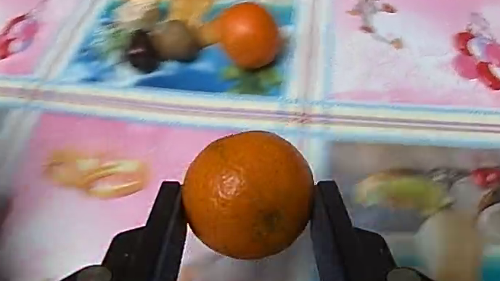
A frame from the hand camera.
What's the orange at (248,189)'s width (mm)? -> 32 mm
